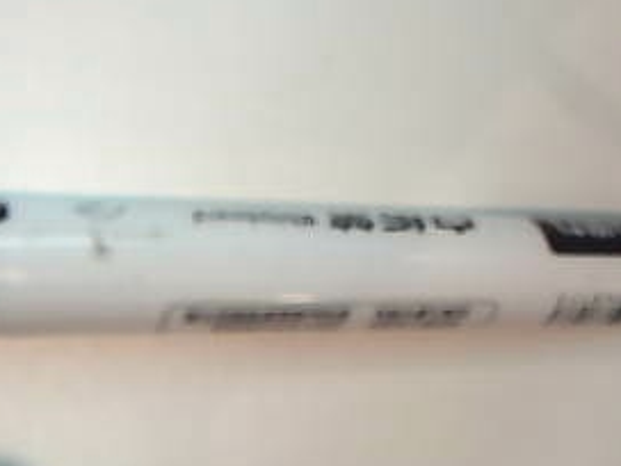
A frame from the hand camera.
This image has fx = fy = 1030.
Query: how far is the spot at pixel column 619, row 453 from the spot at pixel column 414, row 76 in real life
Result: 6.7 cm
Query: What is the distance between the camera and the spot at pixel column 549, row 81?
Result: 15.3 cm
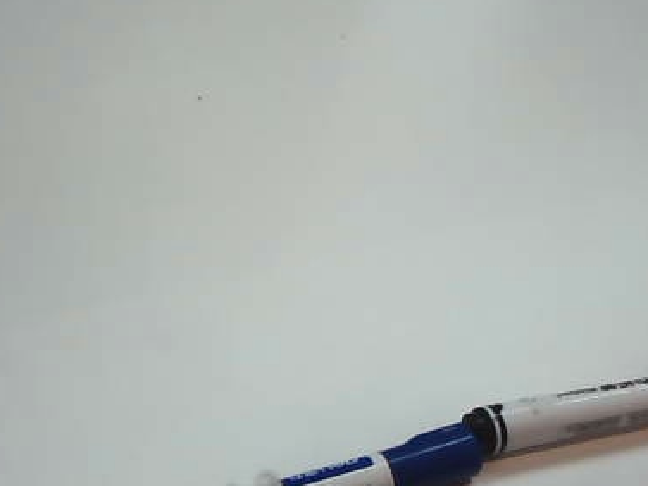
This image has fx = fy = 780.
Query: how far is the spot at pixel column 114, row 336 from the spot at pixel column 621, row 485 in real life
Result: 17.7 cm
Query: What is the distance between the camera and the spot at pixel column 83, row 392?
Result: 25.8 cm
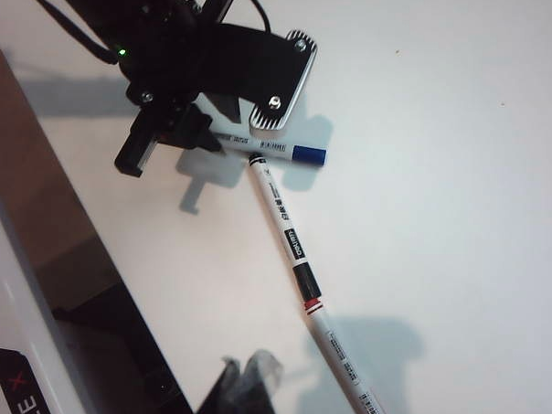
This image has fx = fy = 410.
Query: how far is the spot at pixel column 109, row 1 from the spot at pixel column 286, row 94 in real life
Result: 11.0 cm
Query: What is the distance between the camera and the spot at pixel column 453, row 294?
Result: 36.2 cm
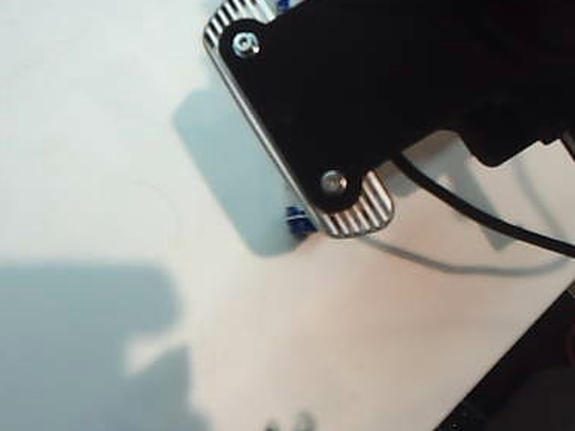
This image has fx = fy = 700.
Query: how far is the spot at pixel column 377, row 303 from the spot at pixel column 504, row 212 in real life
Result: 7.7 cm
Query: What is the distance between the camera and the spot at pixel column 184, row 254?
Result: 31.0 cm
